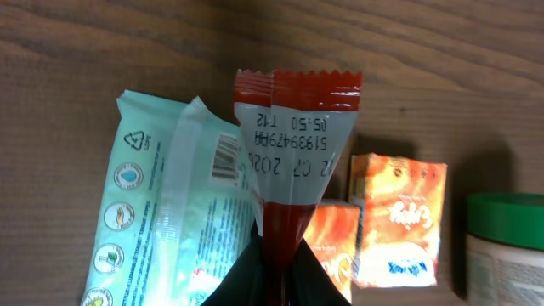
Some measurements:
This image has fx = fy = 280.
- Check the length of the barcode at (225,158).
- 2.3 centimeters
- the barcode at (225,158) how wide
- 1.1 centimeters
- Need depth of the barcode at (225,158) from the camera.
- 13.9 centimeters
